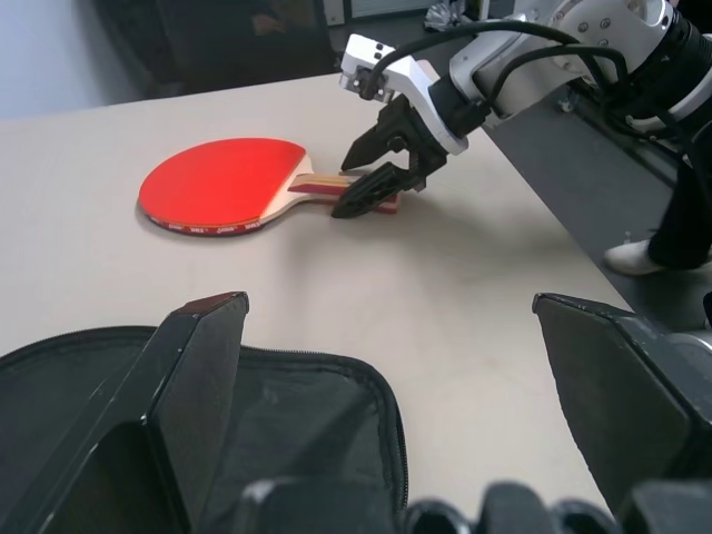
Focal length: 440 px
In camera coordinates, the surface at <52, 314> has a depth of 31.1 cm.
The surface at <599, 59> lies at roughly 26.3 cm from the camera.
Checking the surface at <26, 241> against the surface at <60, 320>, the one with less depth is the surface at <60, 320>.
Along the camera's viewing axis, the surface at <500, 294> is 29.9 cm out.
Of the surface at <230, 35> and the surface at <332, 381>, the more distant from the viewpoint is the surface at <230, 35>.
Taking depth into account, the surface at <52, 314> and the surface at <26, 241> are 11.3 cm apart.
